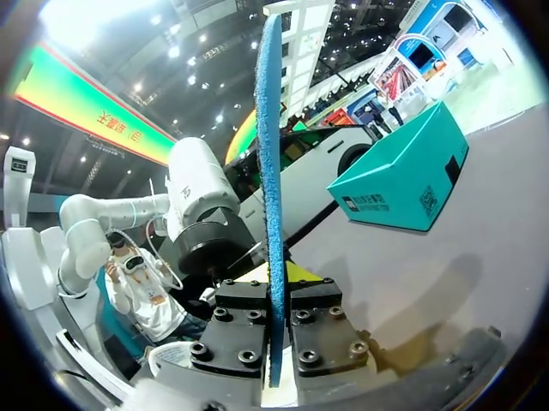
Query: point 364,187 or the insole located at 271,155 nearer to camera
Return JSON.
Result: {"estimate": "insole located at 271,155"}
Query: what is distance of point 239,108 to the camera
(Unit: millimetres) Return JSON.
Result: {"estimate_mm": 6480}
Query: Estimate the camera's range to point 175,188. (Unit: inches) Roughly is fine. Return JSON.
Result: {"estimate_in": 10}
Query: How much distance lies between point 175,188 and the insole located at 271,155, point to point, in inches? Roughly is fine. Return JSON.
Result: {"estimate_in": 10}
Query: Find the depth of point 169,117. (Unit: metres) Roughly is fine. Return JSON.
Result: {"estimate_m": 4.92}
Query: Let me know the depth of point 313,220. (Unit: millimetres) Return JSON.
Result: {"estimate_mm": 2622}
